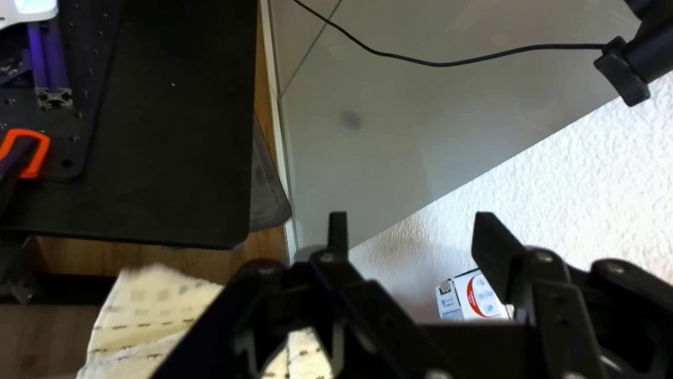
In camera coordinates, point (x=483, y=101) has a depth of 62.7 cm.
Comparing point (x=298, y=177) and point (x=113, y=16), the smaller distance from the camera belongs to point (x=113, y=16).
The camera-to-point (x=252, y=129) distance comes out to 45.9 cm.
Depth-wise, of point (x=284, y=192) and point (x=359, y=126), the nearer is point (x=359, y=126).
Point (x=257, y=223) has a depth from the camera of 135.4 cm.
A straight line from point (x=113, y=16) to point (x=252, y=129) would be 19.0 cm long.
